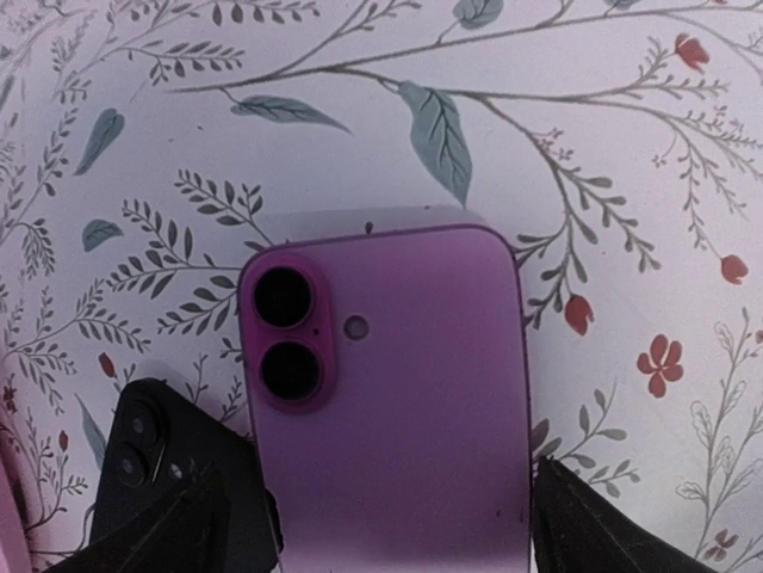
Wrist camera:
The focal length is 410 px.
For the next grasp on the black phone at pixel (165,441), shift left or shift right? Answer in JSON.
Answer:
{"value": "left"}
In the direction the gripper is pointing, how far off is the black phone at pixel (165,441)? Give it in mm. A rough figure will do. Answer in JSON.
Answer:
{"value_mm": 14}
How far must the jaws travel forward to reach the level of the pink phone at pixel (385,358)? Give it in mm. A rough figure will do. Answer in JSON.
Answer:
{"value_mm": 16}
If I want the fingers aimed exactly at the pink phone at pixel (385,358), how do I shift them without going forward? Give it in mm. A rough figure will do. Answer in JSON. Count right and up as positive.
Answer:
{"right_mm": 1, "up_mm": 29}
